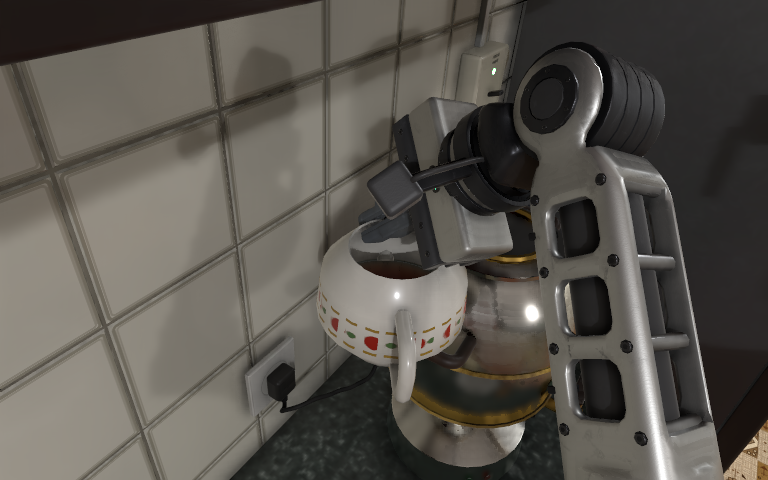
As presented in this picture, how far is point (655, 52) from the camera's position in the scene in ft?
2.800

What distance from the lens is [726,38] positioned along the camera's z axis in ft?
2.601

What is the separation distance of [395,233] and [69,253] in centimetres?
25.1

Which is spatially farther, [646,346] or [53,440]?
[53,440]

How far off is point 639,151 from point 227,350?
49.6cm

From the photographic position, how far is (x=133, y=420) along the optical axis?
517mm

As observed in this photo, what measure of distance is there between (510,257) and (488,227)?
0.209 metres

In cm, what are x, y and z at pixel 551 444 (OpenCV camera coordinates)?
(25.9, 31.6, 79.3)

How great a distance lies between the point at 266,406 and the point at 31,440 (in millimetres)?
340

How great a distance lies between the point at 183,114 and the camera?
0.434m

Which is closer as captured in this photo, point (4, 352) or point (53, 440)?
point (4, 352)

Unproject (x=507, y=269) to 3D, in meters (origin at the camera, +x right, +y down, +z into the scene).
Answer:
(0.129, 0.031, 0.535)

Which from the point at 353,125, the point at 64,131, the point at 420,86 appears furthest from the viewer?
the point at 420,86

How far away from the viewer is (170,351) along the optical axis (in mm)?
526

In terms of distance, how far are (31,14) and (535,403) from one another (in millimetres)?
637

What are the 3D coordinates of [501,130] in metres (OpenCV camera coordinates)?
(0.067, -0.062, 0.292)

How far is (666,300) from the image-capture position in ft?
0.852

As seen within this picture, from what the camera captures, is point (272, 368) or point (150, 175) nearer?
point (150, 175)

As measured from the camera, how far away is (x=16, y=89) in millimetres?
322

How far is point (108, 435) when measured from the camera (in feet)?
1.628

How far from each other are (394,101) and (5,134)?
0.490 metres

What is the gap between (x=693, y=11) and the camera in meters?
0.800

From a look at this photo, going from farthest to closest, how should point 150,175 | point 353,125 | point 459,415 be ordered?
point 353,125 > point 459,415 > point 150,175
